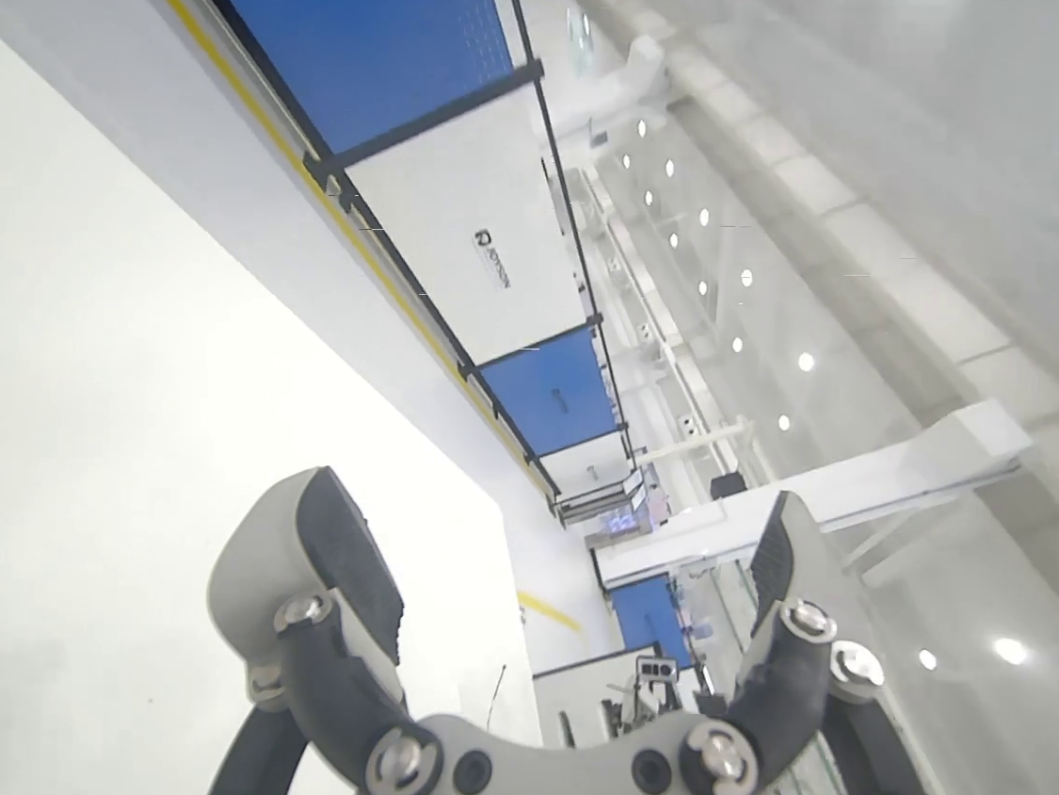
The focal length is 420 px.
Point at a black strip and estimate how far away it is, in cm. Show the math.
Pixel: (525, 74)
Edge pixels: (322, 170), (543, 67)
Size in pixels = √((543 - 322)² + (170 - 67)²) = 244 px
Physical size ≈ 82.1 cm
Distance = focal length × physical size / size in pixels = 420 × 82.1 / 244 = 141.3 cm
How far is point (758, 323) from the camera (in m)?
4.64
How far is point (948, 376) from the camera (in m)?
3.18
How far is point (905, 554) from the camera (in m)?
3.62
